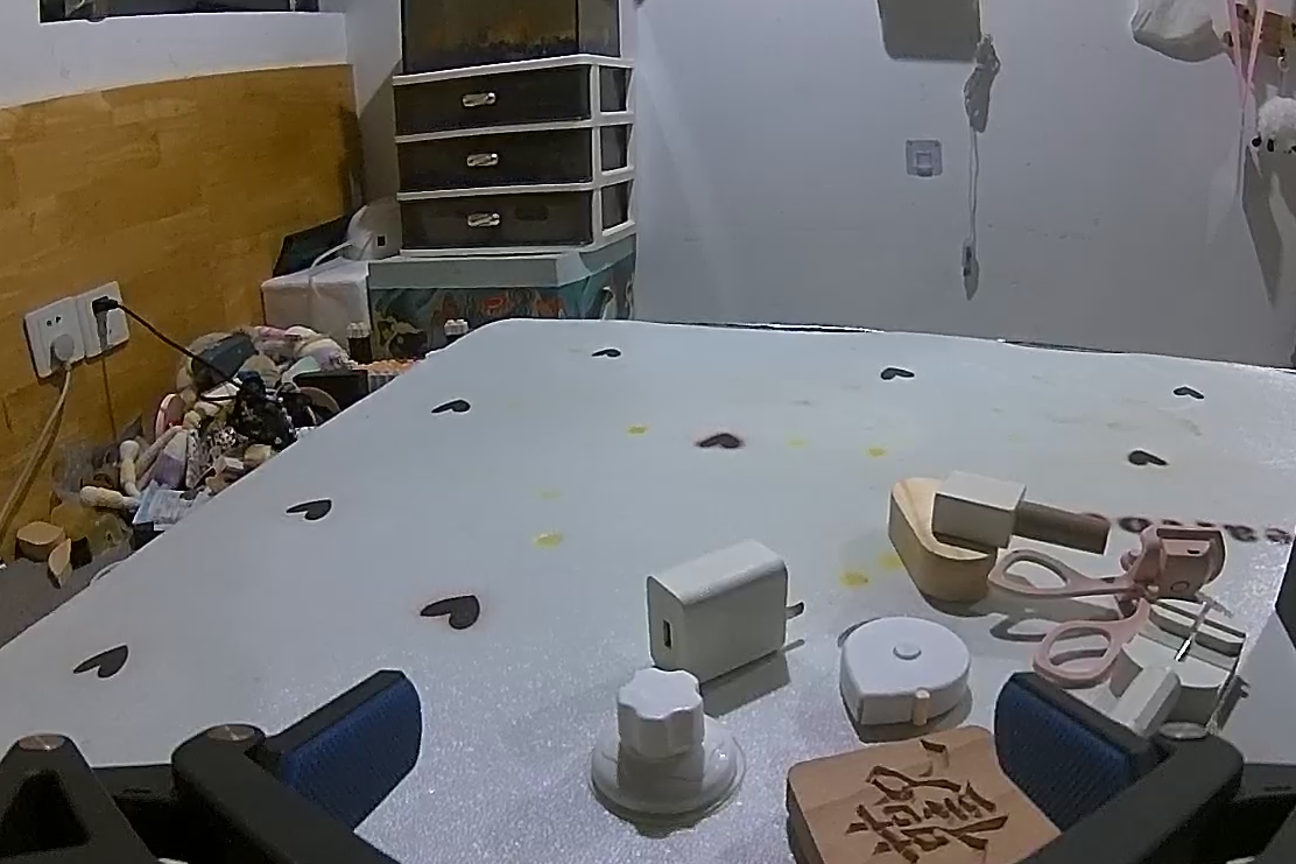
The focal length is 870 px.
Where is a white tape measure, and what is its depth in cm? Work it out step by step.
Pixel: (902, 669)
Edge pixels: (840, 671), (969, 671)
Size in pixels = 969 - 840 = 129 px
True size ≈ 5.1 cm
Depth = focal length · true size / size in pixels = 870 · 5.1 / 129 = 34.4 cm
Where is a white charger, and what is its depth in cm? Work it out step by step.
Pixel: (719, 605)
Edge pixels: (649, 638), (788, 590)
Size in pixels = √((788 - 649)² + (638 - 590)²) = 147 px
True size ≈ 6.0 cm
Depth = focal length · true size / size in pixels = 870 · 6.0 / 147 = 35.5 cm
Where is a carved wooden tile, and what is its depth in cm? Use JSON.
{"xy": [927, 814], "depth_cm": 25.7}
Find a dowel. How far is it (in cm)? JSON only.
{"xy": [1062, 526], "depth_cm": 38.6}
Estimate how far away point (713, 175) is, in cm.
137.0
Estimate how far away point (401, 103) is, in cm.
120.5
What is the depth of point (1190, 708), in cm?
30.2
